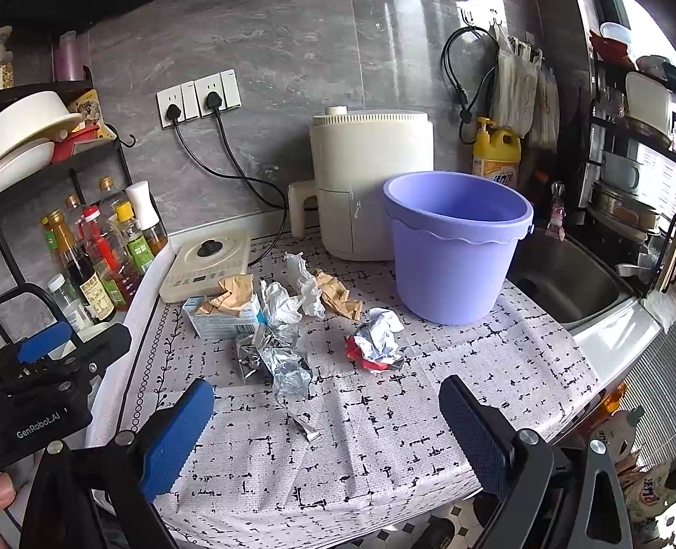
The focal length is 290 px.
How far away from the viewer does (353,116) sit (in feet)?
1.21

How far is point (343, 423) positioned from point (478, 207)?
1.179 ft

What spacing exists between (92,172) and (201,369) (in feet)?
1.84

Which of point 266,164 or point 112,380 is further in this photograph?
point 266,164

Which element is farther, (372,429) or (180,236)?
(180,236)

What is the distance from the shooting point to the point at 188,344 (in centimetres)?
37.9

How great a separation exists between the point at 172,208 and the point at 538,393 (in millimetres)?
767

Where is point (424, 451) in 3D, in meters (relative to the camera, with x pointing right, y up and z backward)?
(0.087, -0.171, -0.231)

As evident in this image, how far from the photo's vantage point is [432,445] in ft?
0.77

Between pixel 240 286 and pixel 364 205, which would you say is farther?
pixel 364 205

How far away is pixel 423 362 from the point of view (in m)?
0.32

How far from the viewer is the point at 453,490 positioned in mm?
232

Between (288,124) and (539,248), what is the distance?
0.68 meters

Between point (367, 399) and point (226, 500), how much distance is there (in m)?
0.19

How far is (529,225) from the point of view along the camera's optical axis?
0.878 ft

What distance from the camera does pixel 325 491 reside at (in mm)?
207

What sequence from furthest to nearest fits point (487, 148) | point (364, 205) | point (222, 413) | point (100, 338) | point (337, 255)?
point (487, 148), point (337, 255), point (364, 205), point (222, 413), point (100, 338)

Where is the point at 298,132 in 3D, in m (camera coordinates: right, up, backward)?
(-0.081, 0.308, -0.561)

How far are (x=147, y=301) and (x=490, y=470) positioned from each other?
0.57 metres

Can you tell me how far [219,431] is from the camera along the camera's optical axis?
26.2cm

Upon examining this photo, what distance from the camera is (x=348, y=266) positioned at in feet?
1.67

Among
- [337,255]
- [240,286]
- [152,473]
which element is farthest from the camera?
[337,255]

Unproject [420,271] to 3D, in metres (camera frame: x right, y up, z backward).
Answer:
(0.099, 0.005, -0.333)
